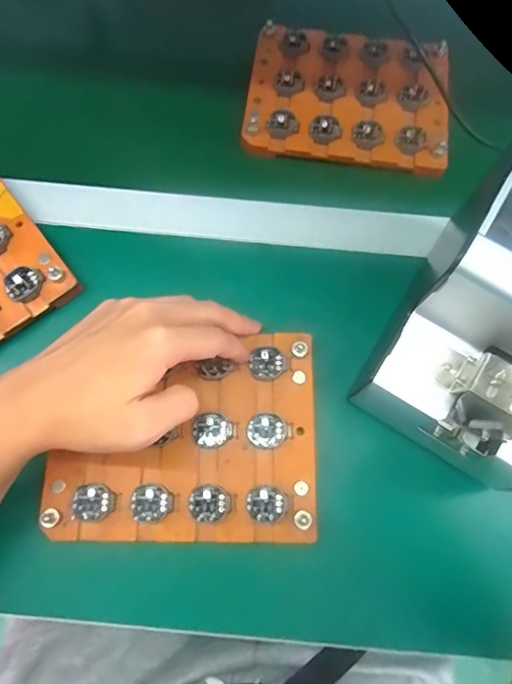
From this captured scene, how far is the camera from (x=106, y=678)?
375mm

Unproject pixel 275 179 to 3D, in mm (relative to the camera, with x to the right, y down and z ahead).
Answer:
(28, -229, 654)

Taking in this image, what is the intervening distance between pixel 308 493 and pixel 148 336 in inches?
6.23

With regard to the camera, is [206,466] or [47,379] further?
[206,466]

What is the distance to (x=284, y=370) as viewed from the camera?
0.347m

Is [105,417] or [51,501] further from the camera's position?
[51,501]

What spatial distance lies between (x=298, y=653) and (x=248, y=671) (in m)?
0.044

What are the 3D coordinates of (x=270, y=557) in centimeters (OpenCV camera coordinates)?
(1.3, 18.9, 40.8)

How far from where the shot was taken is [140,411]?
0.834 feet

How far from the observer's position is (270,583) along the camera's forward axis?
0.406 meters

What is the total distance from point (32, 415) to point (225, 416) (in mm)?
129

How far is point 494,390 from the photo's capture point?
0.258 meters

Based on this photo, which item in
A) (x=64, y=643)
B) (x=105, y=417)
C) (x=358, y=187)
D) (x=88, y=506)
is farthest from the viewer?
(x=358, y=187)

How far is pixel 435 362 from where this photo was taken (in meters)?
0.283

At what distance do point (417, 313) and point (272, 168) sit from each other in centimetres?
42.9

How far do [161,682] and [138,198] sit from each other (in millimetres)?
399

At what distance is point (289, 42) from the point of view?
46.2 centimetres

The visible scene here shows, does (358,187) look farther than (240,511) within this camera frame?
Yes

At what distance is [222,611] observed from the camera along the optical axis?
0.408 meters

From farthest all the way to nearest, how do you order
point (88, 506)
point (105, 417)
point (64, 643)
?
point (64, 643) > point (88, 506) > point (105, 417)

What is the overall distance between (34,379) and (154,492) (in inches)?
4.42

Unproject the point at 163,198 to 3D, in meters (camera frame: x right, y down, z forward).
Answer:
(-0.081, -0.126, 0.405)

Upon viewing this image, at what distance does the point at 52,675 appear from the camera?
381 millimetres
